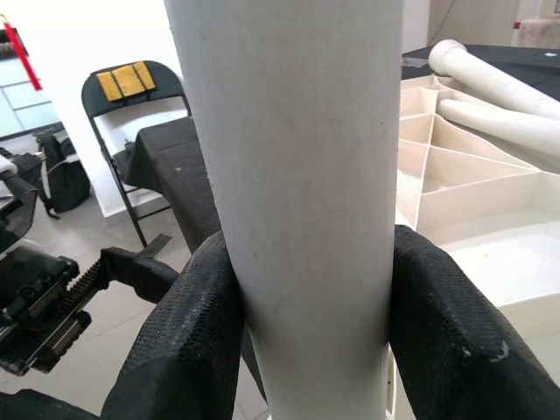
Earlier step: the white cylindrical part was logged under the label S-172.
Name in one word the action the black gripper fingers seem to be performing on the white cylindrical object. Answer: Grasping
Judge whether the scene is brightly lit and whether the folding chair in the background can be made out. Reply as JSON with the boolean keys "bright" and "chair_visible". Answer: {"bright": true, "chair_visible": true}
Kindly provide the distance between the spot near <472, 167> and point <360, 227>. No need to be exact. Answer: 0.33 m.
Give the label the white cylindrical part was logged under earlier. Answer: S-172
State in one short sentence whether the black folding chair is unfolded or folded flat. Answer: The black folding chair is unfolded.
